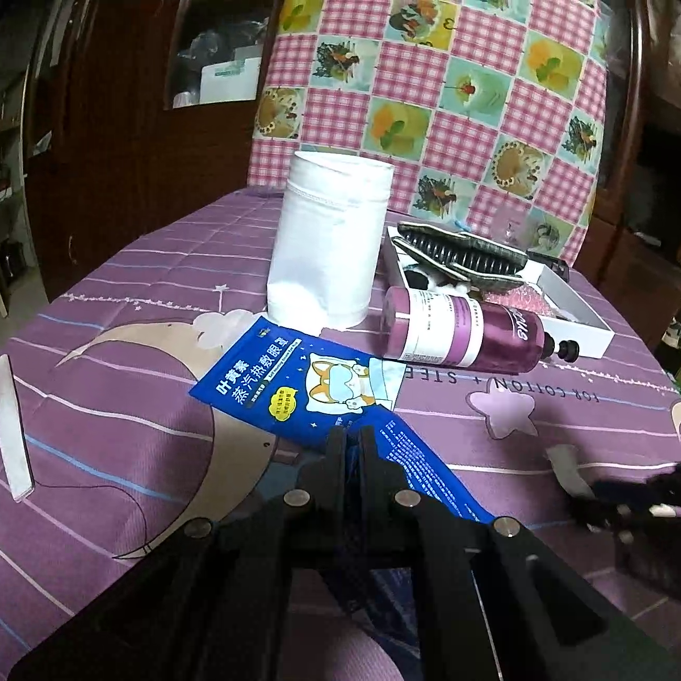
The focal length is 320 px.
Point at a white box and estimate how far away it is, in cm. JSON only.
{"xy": [593, 334], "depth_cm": 28.6}
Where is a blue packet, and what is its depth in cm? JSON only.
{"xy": [293, 384], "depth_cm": 21.3}
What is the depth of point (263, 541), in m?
0.061
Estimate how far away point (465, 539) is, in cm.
6.6
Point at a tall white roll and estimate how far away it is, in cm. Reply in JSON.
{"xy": [325, 256], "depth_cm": 23.7}
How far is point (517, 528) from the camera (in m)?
0.062
